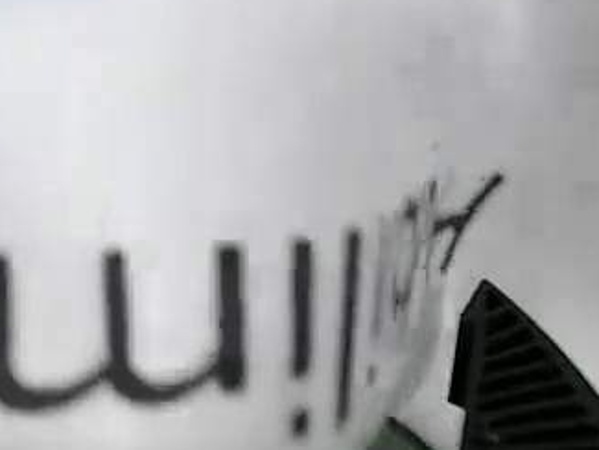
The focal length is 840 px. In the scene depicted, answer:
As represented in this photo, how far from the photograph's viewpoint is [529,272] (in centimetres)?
14.7

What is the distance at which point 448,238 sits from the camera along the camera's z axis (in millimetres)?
142

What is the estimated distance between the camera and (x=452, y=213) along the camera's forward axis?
0.140 m

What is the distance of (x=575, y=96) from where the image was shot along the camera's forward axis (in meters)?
0.137

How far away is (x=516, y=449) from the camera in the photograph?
0.103 meters

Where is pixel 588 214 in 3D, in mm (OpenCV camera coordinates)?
(47, -2, 146)

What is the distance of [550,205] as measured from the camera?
0.473ft

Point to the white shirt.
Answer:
(273, 15)

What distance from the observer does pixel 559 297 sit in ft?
0.493

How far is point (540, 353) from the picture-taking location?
0.392 feet
